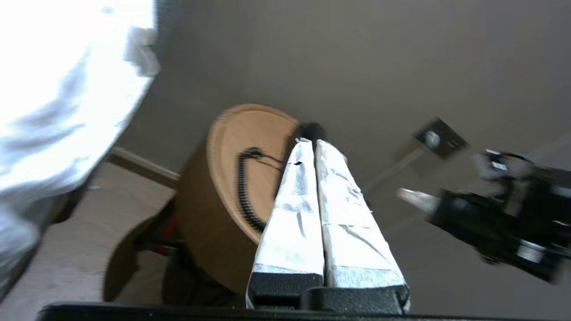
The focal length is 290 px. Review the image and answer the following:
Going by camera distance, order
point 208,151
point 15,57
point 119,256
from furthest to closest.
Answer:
point 119,256, point 208,151, point 15,57

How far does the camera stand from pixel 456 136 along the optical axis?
34.47 inches

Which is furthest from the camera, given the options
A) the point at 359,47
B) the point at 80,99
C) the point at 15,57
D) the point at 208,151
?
the point at 359,47

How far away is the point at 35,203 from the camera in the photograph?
330 millimetres

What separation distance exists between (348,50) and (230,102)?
33.6cm

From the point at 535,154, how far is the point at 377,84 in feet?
2.006

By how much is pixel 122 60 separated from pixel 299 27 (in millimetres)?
405

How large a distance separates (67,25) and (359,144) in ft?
2.495

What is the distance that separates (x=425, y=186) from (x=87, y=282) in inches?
44.14

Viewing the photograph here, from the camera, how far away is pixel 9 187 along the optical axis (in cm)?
26.3

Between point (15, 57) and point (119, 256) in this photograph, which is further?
point (119, 256)

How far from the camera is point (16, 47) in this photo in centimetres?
28.1

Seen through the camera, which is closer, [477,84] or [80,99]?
[80,99]

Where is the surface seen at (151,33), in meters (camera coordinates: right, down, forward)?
(-0.184, -0.181, 0.388)

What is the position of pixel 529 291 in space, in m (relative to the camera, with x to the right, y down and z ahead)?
(0.682, 0.349, 0.804)

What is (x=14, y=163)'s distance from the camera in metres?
0.270

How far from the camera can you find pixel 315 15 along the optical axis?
25.02 inches

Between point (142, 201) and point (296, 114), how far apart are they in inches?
24.82

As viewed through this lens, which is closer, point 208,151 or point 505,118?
point 208,151

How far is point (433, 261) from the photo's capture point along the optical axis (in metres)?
1.067

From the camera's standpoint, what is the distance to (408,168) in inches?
38.61

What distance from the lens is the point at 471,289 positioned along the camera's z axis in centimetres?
92.4

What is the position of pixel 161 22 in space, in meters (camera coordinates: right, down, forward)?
(-0.180, -0.209, 0.411)
